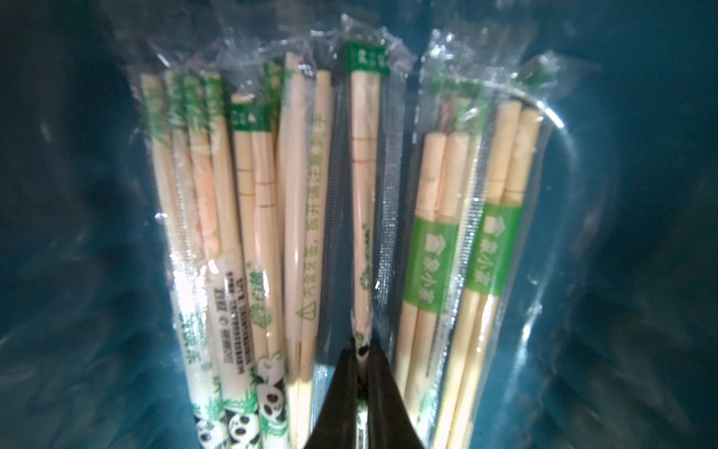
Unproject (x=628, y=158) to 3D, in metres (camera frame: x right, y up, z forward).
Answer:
(0.069, 0.015, 0.064)

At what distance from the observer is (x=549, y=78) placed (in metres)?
0.067

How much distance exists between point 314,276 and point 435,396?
6.5 cm

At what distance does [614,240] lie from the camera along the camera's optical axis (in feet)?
0.233

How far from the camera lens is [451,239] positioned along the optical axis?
0.258 ft

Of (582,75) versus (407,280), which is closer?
(582,75)

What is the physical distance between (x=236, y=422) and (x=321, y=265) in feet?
0.216

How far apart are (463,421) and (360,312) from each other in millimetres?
62

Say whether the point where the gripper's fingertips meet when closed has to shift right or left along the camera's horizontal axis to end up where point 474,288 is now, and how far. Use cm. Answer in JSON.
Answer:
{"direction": "right", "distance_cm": 3.7}

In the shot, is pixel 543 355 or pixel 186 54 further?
pixel 543 355

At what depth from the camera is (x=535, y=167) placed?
0.242 ft

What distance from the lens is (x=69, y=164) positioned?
0.200 feet

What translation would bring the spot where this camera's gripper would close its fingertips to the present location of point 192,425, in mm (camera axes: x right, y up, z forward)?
(-73, -32, 13)

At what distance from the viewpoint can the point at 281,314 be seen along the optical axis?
0.080m

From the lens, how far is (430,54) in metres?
0.068

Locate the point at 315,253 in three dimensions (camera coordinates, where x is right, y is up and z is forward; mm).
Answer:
(-14, -9, 78)

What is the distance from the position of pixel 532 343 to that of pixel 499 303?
22 mm

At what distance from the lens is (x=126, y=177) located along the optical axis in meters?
0.074

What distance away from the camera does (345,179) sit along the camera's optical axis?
0.078m

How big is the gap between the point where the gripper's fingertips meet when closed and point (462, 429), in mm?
49

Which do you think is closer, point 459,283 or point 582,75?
point 582,75

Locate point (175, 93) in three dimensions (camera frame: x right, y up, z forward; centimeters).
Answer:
(-4.9, 3.2, 6.6)

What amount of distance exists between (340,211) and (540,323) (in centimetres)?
7.8

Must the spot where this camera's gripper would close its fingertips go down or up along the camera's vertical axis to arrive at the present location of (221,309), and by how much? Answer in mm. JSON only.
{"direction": "up", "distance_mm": 24}
